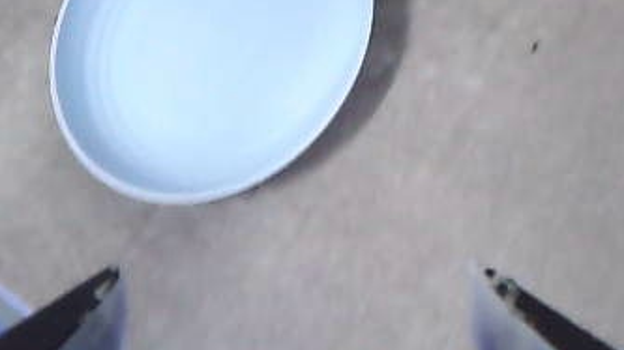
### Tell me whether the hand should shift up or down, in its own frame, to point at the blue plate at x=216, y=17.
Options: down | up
down

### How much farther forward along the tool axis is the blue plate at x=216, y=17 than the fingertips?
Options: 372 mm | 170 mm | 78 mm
372 mm

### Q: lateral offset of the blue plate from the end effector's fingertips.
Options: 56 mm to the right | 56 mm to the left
56 mm to the left

